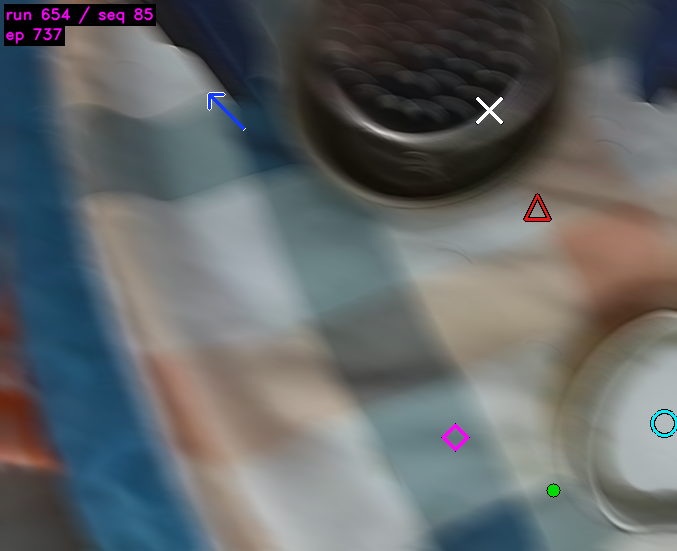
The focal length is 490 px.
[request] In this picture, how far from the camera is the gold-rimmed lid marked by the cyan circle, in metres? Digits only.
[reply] 0.153
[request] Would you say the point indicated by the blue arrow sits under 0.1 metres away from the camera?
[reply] nope
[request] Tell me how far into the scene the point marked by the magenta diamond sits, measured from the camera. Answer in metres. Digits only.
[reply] 0.168
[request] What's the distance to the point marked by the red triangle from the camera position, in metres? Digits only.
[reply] 0.173
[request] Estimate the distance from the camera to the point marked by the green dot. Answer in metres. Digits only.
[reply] 0.160
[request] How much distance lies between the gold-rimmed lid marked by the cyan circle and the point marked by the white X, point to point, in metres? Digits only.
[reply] 0.138
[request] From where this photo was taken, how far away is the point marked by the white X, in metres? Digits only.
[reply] 0.120
